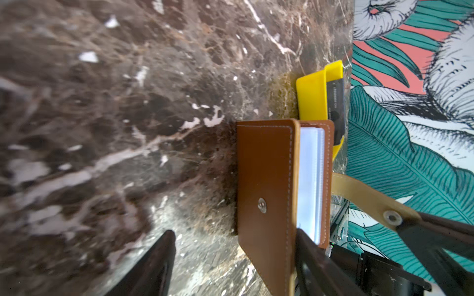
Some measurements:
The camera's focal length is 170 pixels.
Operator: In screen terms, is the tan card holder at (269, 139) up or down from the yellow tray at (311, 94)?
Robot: down
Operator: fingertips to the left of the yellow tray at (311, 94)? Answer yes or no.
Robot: Yes
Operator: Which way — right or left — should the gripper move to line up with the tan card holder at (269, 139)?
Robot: right
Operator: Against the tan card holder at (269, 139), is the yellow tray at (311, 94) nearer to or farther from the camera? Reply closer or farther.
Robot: farther
